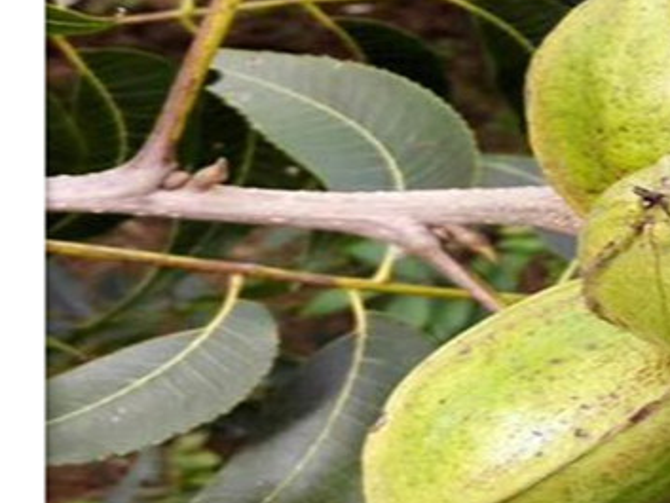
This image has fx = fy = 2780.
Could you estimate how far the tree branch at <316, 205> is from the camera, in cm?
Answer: 35.9 cm
